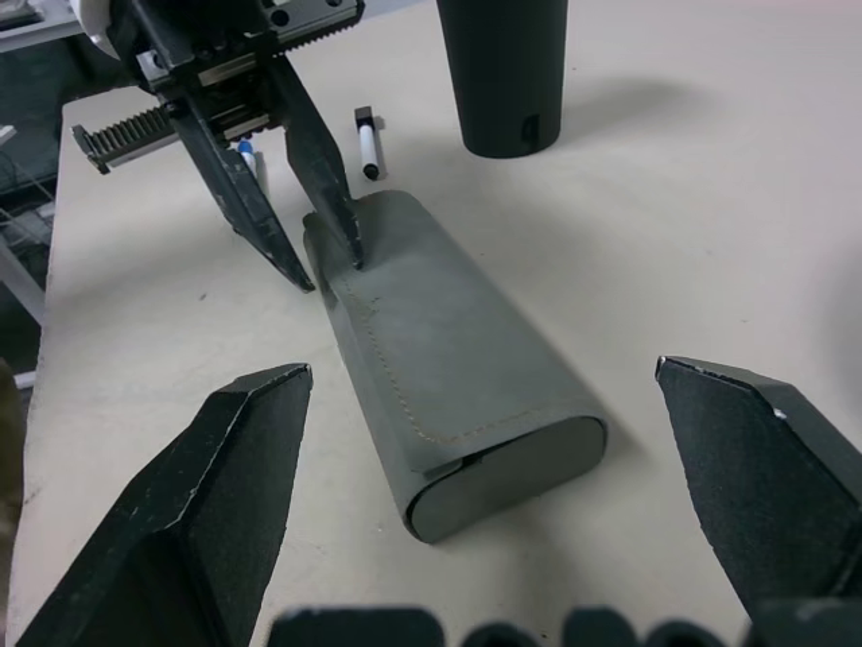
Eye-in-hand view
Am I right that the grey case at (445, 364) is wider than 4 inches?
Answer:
No
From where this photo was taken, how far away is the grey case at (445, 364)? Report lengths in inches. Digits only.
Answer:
5.6
